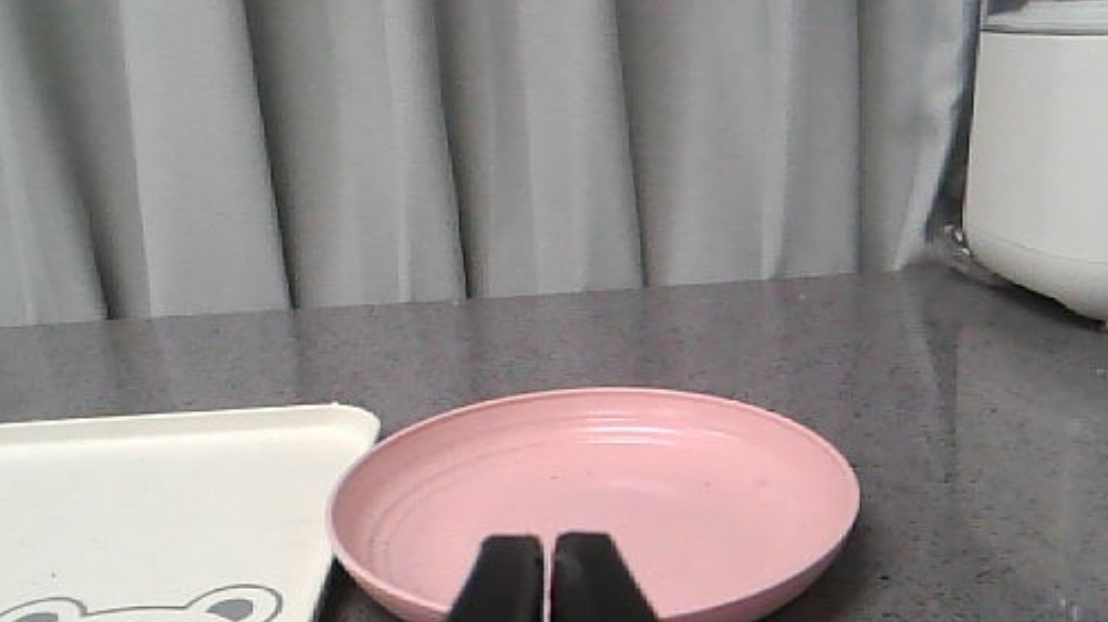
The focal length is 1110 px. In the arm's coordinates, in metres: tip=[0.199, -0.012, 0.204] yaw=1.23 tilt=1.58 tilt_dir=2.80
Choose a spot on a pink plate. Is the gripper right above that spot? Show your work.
Pink plate: pixel (596, 500)
Where the gripper would land: below the picture
Error right in the picture ≈ 0.015 m
Error up in the picture ≈ 0.300 m
Picture right, in the arm's axes = (cos(yaw), sin(yaw)) = (cos(1.23), sin(1.23)) = (0.334, 0.942)
Picture up, in the arm's axes = (-sin(yaw), cos(yaw)) = (-0.942, 0.334)
Move = error right × picture right + error up × picture up = 0.015 × (0.334, 0.942) + 0.300 × (-0.942, 0.334) = (-0.278, 0.114) m
Goal = tip + move = (0.199, -0.012) + (-0.278, 0.114) = (-0.079, 0.102) m
Distance to move = √((-0.278)² + 0.114²) = 0.300 m
Lined up (within 0.02 m)? 0.300 ≥ 0.02, so no
